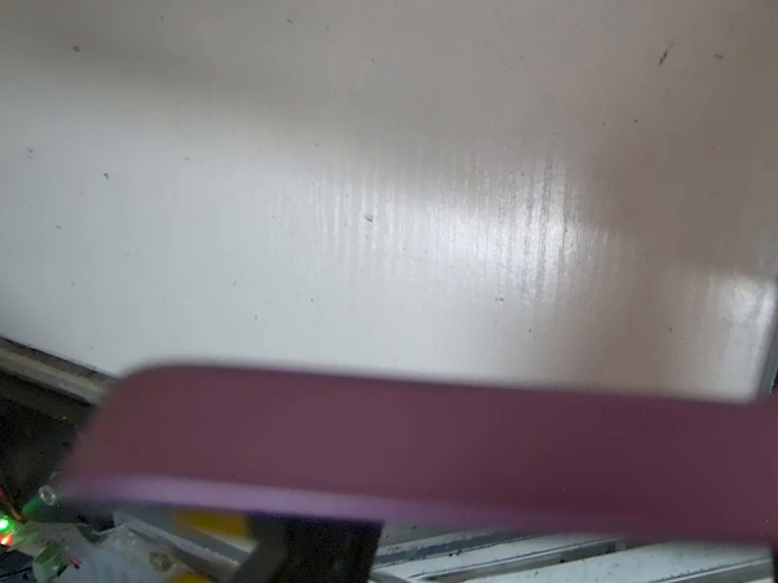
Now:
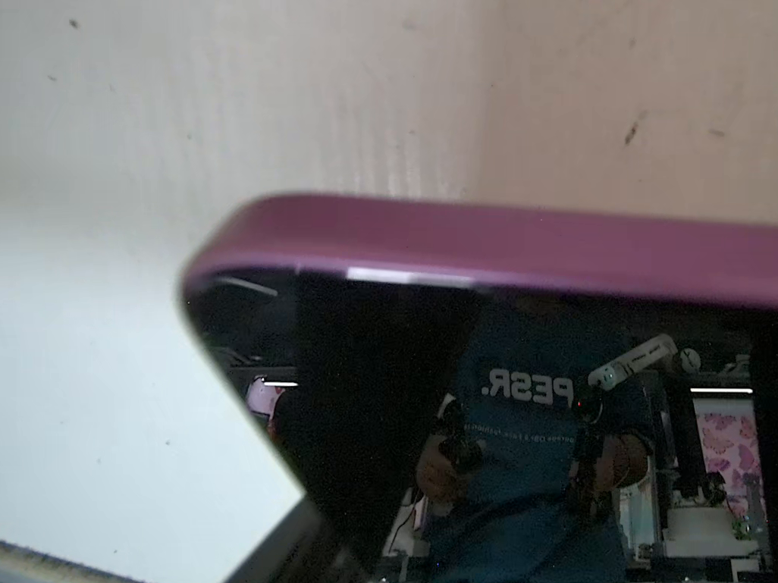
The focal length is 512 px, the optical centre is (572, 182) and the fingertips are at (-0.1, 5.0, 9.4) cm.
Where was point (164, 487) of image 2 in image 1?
[301, 340]
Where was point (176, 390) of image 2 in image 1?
[327, 256]
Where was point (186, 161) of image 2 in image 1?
[369, 78]
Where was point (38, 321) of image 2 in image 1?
[240, 200]
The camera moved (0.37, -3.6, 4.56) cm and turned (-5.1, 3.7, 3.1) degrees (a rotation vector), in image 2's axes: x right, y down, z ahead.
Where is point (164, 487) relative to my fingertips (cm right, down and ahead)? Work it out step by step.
In image 1: (301, 340)
Lens distortion: small
Without the rotation = (301, 340) rotated by (5.1, -3.7, -3.1) degrees = (273, 311)
Shift in y = 311 − 487 = -176 px
Pixels from centre = 311 − 182 = 129 px
Depth = (focal length × move down − pixels from centre × move ahead) / shift = (512 × (-3.6) − 129 × 4.56) / (-176) = (-1843.2 − 588.24) / (-176) = -2431.44 / (-176) = 13.8 cm
Right of the camera ≈ -11.0 cm
Down from the camera ≈ 7.7 cm
From the fingertips = (right, down, depth) − fingertips = (-11.0, 7.7, 13.8) − (-0.1, 5.0, 9.4) = (-10.9, 2.7, 4.4) cm
Would the fingertips close on that exact spot? no
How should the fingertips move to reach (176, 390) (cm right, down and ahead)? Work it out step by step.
In image 1: (327, 256)
Lens distortion: small
Without the rotation = (327, 256) rotated by (5.1, -3.7, -3.1) degrees = (291, 226)
Shift in y = 226 − 390 = -164 px
Pixels from centre = 226 − 182 = 44 px
Depth = (focal length × move down − pixels from centre × move ahead) / shift = (512 × (-3.6) − 44 × 4.56) / (-164) = (-1843.2 − 200.64) / (-164) = -2043.84 / (-164) = 12.5 cm
Right of the camera ≈ -9.8 cm
Down from the camera ≈ 4.7 cm
From the fingertips = (right, down, depth) − fingertips = (-9.8, 4.7, 12.5) − (-0.1, 5.0, 9.4) = (-9.7, -0.3, 3.1) cm
Would the fingertips close on that exact spot? no
